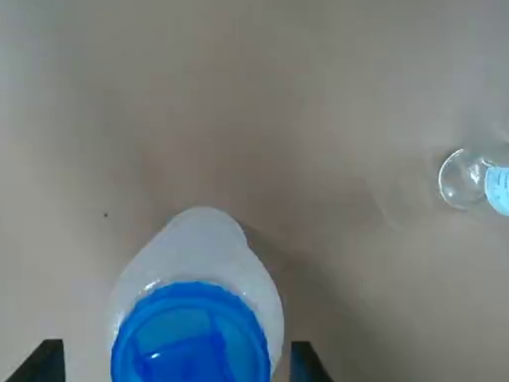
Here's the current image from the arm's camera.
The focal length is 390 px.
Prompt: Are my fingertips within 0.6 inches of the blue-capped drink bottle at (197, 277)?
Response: no

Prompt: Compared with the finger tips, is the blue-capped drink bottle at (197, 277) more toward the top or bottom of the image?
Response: top

